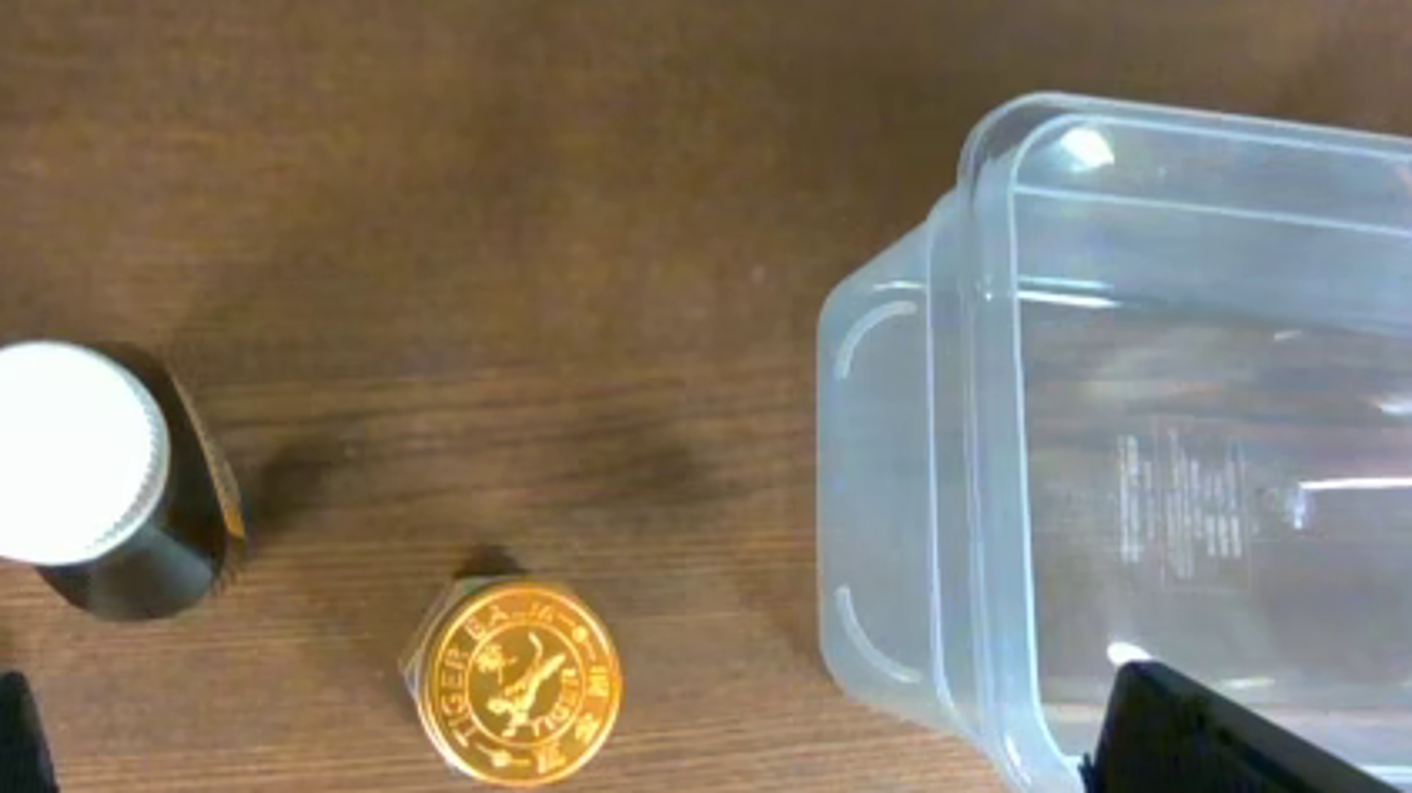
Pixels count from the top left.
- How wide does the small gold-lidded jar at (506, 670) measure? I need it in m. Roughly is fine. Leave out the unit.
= 0.04
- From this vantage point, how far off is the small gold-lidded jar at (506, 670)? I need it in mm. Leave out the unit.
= 210
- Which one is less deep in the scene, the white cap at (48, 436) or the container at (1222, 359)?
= white cap
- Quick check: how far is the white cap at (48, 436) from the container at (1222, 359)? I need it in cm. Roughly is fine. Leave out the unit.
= 31
